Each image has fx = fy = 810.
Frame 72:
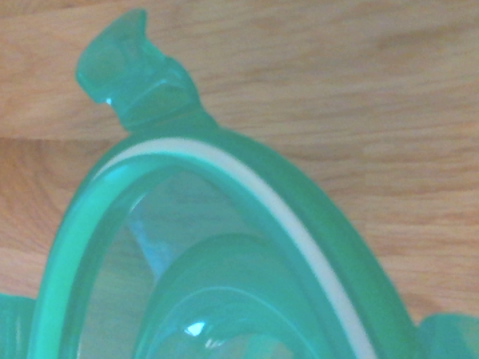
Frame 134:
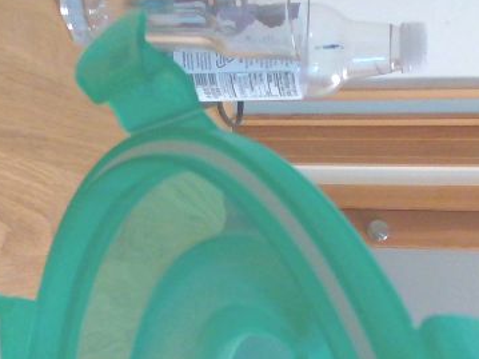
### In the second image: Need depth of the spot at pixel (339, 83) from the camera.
573 mm.

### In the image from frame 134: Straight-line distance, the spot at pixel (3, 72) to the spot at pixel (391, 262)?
2462 mm.

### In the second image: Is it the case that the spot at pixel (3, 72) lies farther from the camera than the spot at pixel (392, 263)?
No.

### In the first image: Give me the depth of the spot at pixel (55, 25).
316 mm.

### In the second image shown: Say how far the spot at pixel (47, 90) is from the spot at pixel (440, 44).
735 mm.

